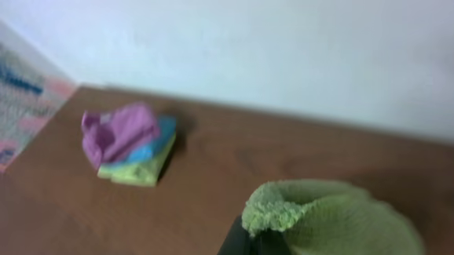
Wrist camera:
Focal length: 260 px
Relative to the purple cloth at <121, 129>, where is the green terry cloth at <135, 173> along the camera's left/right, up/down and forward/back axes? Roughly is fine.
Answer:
right 3 cm, down 9 cm, back 0 cm
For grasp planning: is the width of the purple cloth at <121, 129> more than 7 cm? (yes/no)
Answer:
yes
